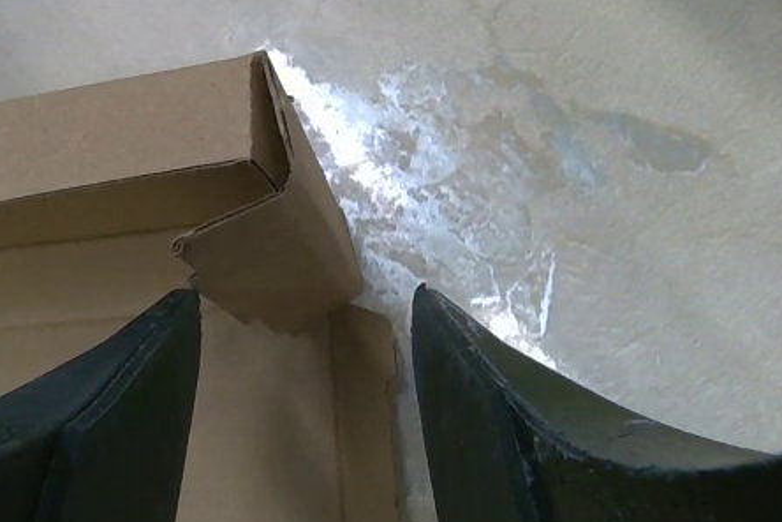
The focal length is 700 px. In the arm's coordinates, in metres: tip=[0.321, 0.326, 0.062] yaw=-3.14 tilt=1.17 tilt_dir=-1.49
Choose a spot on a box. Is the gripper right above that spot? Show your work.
Box: at (22, 224)
Spot straight below the gripper: (335, 329)
Gap right in the picture ~ -0.090 m
Gap up in the picture ~ 0.030 m
Picture right, in the arm's axes = (cos(yaw), sin(yaw)) = (cos(-3.14), sin(-3.14)) = (-1.000, -0.002)
Picture up, in the arm's axes = (-sin(yaw), cos(yaw)) = (0.002, -1.000)
Move = gap right * picture right + gap up * picture up = -0.090 * (-1.000, -0.002) + 0.030 * (0.002, -1.000) = (0.090, -0.030) m
New position = tip + move = (0.321, 0.326) + (0.090, -0.030) = (0.411, 0.296) m
Distance to move = sqrt(0.090**2 + (-0.030)**2) = 0.095 m
Lined up (within 0.02 m)? 0.095 >= 0.02, so no
